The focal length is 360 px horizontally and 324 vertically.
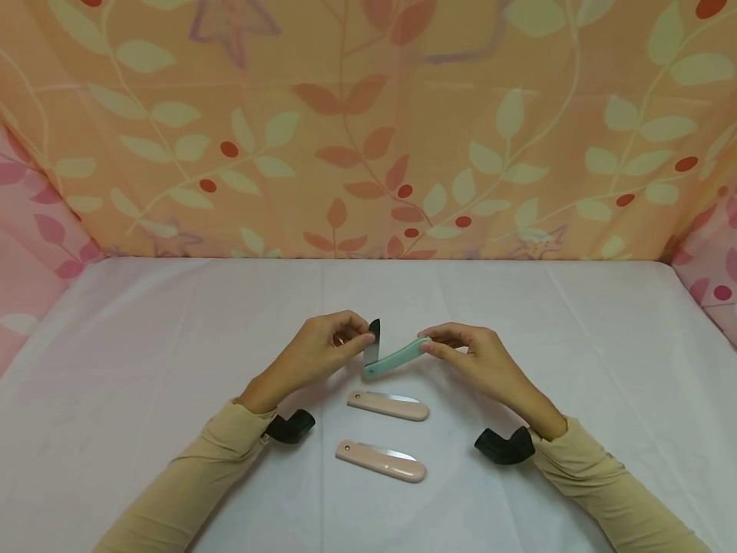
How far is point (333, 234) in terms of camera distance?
0.592 meters

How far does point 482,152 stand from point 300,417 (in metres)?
0.426

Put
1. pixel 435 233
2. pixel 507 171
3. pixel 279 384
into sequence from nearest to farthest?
1. pixel 279 384
2. pixel 507 171
3. pixel 435 233

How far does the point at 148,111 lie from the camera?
0.441 meters

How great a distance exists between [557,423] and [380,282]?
0.336m

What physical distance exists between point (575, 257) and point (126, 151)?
0.725m

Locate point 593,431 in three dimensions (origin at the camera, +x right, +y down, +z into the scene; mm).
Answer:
(270, 206, 435)

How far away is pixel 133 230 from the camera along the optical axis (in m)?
0.583

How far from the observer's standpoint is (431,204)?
548 mm

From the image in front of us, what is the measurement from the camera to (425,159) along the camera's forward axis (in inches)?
19.11

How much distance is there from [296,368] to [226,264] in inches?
13.63

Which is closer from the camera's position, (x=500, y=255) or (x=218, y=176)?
(x=218, y=176)

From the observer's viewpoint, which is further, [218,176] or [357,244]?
[357,244]

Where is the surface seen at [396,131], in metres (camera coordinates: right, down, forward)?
(0.035, -0.201, 0.450)

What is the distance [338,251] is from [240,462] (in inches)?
15.14

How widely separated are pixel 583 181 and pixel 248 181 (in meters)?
0.473

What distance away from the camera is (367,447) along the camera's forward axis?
40.6 cm

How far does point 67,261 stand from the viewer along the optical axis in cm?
56.9

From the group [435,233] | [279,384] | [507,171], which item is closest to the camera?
[279,384]

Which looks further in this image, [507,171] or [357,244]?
[357,244]

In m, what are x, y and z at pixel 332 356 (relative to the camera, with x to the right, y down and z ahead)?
(-0.038, 0.094, 0.378)

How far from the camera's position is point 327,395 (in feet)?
1.506

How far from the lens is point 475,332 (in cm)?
39.7
